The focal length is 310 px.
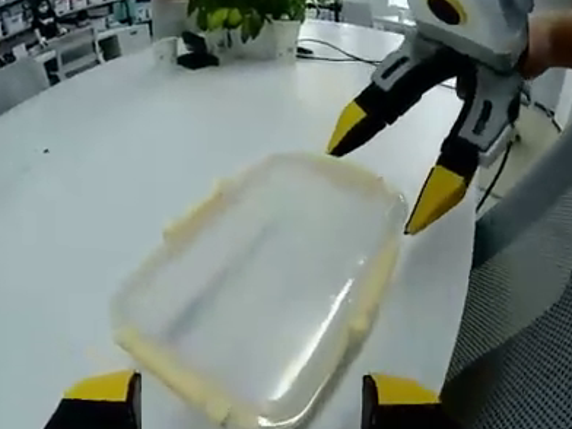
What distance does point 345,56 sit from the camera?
81.6 cm

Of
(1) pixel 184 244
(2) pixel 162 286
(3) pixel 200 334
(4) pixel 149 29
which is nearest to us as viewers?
(3) pixel 200 334

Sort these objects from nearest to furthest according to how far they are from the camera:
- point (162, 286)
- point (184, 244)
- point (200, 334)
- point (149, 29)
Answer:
point (200, 334), point (162, 286), point (184, 244), point (149, 29)

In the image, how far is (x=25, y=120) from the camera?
1.729 ft

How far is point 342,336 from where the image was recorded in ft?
0.63

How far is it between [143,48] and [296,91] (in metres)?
0.87

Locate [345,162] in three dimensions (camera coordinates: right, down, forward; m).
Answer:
(0.065, -0.057, 0.334)

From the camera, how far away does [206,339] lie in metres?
0.18

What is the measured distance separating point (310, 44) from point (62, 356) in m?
1.04

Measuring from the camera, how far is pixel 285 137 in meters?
0.40

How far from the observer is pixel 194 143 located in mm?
381

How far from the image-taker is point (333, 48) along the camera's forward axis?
0.89 meters

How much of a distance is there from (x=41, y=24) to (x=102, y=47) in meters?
2.08

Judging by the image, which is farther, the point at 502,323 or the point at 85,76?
the point at 85,76

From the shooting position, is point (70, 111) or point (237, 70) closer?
point (70, 111)

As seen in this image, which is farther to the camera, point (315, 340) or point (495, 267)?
point (495, 267)

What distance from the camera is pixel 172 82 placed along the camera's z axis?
0.60 m

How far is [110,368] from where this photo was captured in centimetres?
16.1

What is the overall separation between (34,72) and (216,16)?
75.5 cm

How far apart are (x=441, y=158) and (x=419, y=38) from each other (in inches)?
3.81

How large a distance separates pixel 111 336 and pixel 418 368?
21.1cm

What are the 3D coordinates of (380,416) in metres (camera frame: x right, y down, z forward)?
(0.030, 0.060, 0.076)

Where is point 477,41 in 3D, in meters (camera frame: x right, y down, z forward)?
(0.115, -0.102, 0.135)
